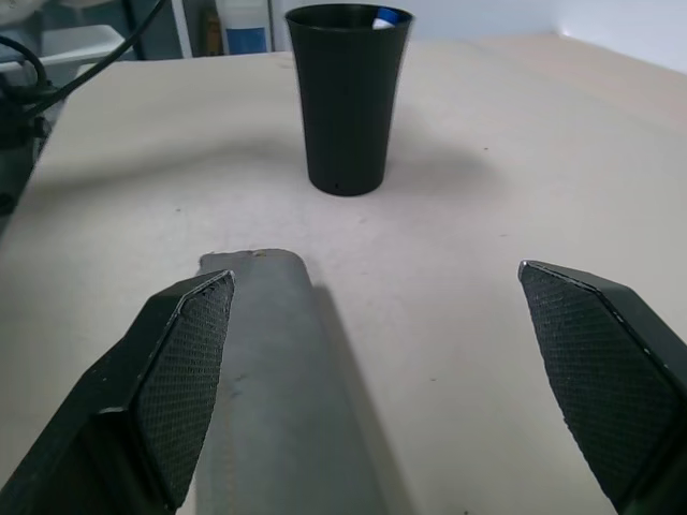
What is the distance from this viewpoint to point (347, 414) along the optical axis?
144mm

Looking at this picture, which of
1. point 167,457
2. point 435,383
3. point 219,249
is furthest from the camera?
point 219,249

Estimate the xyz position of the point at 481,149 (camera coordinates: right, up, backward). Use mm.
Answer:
(122, 92, -362)

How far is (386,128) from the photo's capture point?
29.1 centimetres

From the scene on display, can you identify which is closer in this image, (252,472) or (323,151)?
(252,472)

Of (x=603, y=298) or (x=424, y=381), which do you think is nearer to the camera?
(x=603, y=298)

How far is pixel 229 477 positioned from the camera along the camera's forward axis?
0.127 m

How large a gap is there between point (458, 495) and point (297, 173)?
247 mm

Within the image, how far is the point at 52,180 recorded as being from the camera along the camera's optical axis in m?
0.322

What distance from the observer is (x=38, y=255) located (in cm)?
25.5

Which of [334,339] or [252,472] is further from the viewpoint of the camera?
[334,339]

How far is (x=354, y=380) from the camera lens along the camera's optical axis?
7.38 inches

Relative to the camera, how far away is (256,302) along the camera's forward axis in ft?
0.603

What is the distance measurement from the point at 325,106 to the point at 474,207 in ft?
0.400

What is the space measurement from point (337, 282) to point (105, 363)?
6.96 inches

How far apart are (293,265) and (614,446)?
0.154 m

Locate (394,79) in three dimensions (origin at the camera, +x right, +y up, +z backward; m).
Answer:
(0.035, 0.112, -0.268)

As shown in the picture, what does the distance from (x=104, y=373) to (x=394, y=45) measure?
24.2 centimetres

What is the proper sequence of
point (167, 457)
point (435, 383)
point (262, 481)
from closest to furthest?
point (167, 457) < point (262, 481) < point (435, 383)

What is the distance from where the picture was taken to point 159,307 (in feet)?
0.243

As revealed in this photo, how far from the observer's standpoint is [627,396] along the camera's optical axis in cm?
6.5

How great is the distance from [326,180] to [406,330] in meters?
0.135

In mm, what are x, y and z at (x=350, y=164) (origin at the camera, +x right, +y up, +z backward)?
(8, 63, -288)
